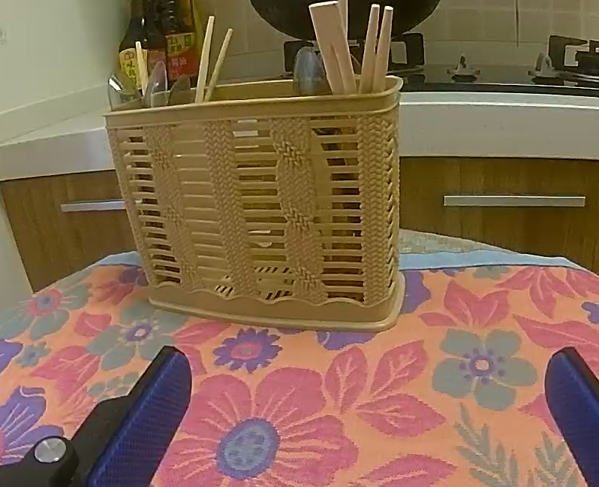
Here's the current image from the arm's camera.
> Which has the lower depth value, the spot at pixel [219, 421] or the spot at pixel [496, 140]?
the spot at pixel [219, 421]
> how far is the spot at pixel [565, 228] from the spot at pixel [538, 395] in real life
approx. 26.7 centimeters
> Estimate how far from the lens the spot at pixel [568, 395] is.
approx. 8.7 centimeters
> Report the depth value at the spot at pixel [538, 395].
approx. 20.7 centimeters
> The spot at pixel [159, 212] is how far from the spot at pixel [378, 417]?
approx. 18.6 centimeters
